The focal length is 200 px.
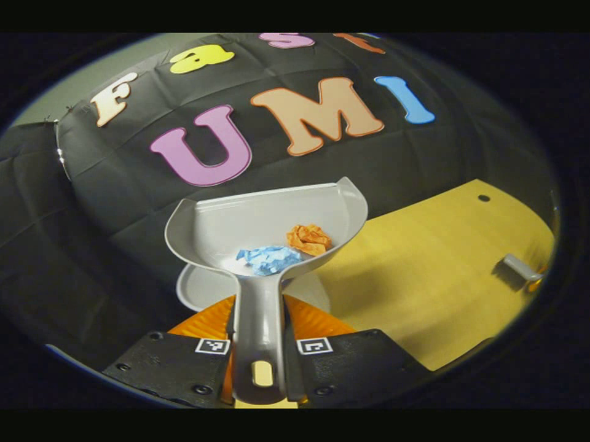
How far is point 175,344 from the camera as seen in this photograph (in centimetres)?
5.3

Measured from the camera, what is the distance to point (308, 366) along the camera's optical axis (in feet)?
0.17

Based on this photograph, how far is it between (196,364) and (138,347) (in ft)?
0.09

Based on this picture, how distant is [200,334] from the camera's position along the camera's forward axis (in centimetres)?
7.1

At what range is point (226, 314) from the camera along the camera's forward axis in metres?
0.09

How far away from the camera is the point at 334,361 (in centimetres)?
5.4

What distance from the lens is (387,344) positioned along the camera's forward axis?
0.203ft

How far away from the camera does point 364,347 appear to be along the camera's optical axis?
0.06 meters

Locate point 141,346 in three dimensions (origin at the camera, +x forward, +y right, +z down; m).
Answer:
(0.044, -0.058, 0.058)

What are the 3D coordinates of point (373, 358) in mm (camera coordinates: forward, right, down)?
(53, 33, 58)

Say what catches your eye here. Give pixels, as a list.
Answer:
- dustpan (264, 230)
- grey handle (516, 266)
- desk (424, 288)
- bin (196, 288)

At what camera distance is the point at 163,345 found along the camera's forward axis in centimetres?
5.0
